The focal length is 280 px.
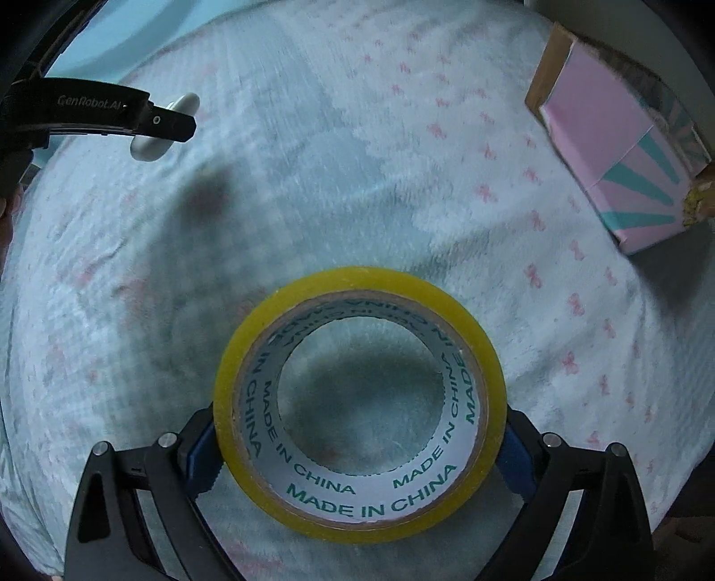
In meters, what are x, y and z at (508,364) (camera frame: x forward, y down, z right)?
(0.134, 0.033, 0.085)

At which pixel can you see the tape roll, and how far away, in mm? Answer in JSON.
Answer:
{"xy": [360, 402], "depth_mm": 136}

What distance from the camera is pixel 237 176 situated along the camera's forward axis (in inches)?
6.59

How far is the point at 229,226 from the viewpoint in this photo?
0.527ft

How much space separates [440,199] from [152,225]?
0.706 ft

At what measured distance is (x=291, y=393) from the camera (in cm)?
13.8

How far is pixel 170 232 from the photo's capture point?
16.4 centimetres

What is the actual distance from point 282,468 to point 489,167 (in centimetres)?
20.9

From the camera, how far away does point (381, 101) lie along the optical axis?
17.0 cm

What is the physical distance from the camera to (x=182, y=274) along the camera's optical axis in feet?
0.52

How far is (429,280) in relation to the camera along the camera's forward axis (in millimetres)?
146

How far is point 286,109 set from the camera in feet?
0.58

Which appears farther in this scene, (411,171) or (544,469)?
(411,171)

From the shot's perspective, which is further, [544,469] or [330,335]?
[330,335]

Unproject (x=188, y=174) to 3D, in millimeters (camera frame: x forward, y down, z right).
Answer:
(172, -105, -135)

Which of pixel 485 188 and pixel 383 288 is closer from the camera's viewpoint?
pixel 383 288

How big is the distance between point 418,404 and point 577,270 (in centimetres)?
13.8

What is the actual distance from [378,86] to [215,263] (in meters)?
0.19
